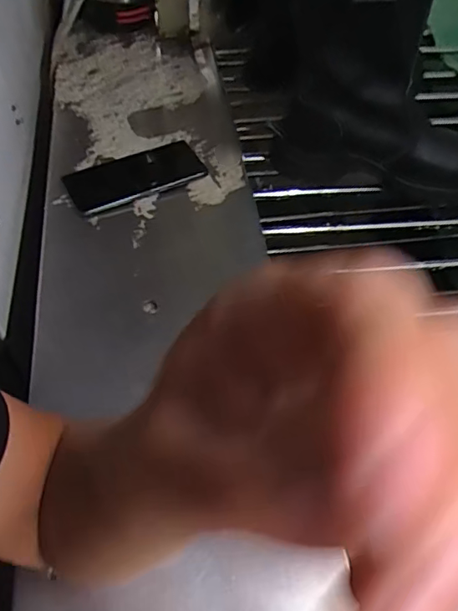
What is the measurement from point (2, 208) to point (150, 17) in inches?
20.32

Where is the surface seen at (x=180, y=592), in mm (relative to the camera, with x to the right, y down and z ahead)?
(-34, 200, 373)

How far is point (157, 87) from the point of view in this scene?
2.635ft

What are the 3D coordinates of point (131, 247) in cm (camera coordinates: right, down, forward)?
(-10.7, -6.4, 58.6)

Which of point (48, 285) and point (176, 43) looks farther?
point (176, 43)

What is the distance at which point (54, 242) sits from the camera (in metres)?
0.588

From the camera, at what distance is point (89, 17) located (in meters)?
0.919

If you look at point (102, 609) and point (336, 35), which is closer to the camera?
point (102, 609)

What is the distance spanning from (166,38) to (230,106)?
30.4cm

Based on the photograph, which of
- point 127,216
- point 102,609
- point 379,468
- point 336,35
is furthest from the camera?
point 127,216

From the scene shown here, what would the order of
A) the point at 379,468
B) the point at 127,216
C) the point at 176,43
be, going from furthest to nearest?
1. the point at 176,43
2. the point at 127,216
3. the point at 379,468

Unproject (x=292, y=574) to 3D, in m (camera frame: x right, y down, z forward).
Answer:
(0.045, 0.191, 0.380)

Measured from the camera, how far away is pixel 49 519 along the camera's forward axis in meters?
0.299

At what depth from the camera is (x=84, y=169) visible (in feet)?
2.172

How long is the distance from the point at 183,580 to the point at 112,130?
573mm

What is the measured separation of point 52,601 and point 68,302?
29.6 cm

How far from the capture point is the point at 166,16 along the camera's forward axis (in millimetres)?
951

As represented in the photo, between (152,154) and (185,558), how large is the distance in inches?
19.02

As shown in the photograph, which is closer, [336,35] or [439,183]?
[336,35]

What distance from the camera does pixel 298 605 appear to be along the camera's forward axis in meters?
0.368

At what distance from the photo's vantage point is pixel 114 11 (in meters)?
0.907

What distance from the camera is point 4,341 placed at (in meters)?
0.609

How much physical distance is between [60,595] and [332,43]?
1.821 feet
